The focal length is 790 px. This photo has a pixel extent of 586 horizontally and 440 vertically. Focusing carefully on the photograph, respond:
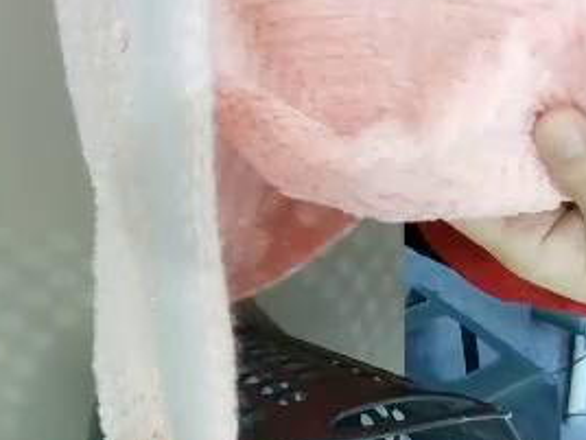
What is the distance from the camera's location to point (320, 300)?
56.2cm

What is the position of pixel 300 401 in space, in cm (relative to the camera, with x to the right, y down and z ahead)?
(0.4, 8.3, 35.8)

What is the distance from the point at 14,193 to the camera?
0.452 m

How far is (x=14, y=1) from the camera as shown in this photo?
0.433 meters

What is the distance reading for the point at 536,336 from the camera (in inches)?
75.66

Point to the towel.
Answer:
(154,167)

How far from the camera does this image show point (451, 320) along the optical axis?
1658 mm

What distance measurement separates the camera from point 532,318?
1901 millimetres

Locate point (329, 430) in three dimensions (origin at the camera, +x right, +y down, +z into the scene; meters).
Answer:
(0.016, 0.088, 0.325)

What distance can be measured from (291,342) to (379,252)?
0.429 feet

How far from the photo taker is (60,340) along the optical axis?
18.85 inches

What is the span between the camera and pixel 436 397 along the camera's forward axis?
1.203ft
